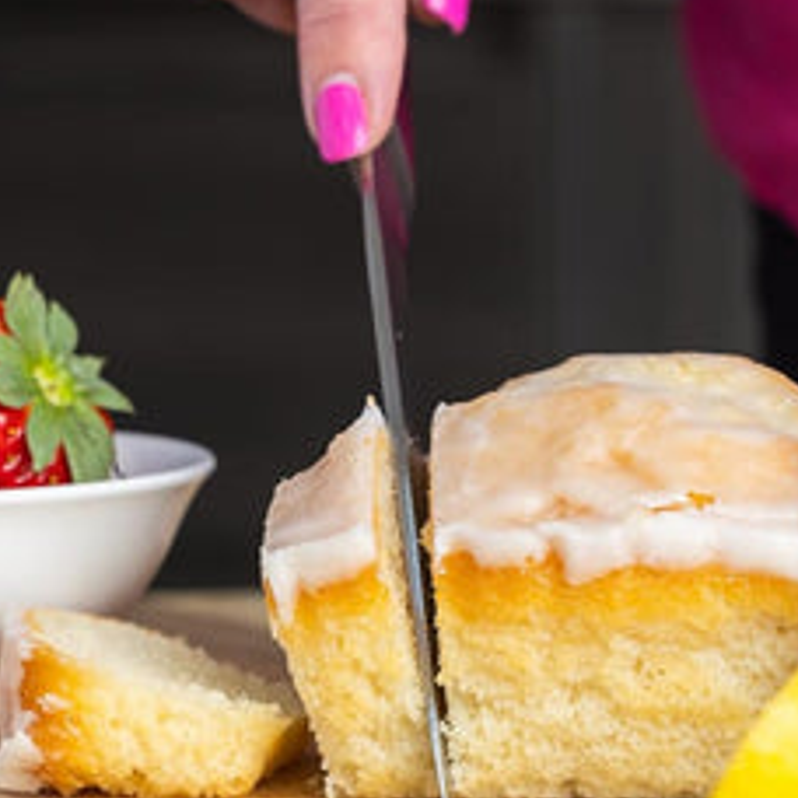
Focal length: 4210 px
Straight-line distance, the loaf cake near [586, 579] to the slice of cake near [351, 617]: 1.6 inches.
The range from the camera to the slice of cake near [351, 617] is 27.6 inches.
